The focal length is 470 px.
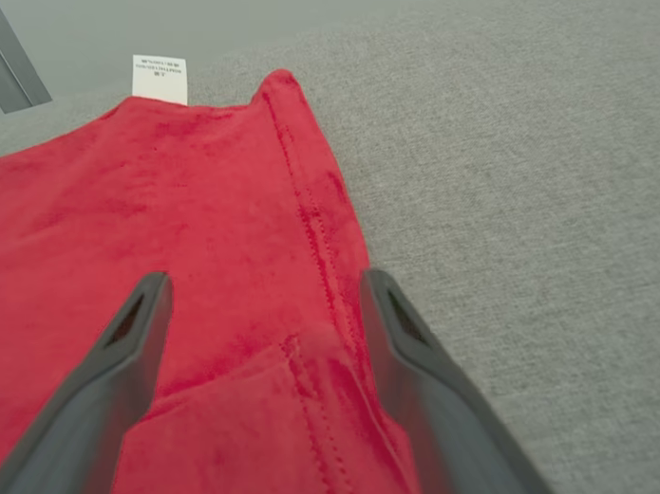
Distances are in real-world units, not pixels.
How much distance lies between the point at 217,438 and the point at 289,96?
152 millimetres

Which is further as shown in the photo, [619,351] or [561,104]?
[561,104]

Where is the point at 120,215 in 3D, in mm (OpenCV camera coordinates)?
(-84, -13, 179)

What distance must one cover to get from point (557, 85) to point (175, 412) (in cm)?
21.4

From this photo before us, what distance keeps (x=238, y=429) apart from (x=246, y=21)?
1.982 feet

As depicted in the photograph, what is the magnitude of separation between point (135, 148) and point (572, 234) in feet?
0.554

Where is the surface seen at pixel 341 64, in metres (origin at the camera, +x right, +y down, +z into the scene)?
(0.006, -0.104, 0.272)

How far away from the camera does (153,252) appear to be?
0.167 m

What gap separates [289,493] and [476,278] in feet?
0.287

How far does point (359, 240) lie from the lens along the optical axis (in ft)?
0.519

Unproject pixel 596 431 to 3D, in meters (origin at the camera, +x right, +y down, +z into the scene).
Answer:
(0.063, 0.045, 0.123)

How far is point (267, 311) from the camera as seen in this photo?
144mm

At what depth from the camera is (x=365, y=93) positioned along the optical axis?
24.1 cm

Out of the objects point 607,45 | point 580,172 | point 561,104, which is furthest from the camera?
point 607,45

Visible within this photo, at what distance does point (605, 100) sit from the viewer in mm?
217

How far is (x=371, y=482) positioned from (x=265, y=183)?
0.116 metres

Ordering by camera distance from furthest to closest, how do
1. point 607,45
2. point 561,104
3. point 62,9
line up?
1. point 62,9
2. point 607,45
3. point 561,104

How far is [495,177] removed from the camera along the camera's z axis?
0.187 m

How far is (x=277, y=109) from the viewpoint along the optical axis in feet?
0.681

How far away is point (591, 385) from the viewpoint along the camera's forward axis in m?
0.131

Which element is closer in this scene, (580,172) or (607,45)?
(580,172)

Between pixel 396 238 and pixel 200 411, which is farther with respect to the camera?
pixel 396 238

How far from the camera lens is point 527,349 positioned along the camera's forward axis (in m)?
0.138
